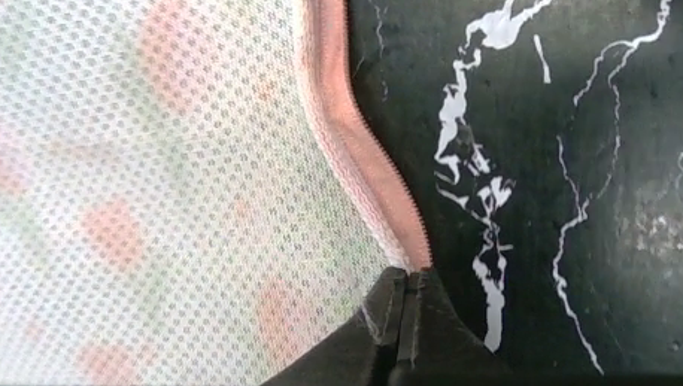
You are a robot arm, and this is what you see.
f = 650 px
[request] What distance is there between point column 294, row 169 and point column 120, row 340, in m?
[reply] 0.075 meters
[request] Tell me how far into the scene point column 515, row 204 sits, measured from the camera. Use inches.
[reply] 6.1 inches
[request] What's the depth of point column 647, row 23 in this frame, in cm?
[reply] 13.7 centimeters
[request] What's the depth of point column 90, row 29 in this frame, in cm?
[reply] 18.0 centimeters
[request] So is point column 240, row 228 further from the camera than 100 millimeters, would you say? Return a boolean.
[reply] true
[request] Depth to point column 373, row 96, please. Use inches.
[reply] 6.4 inches
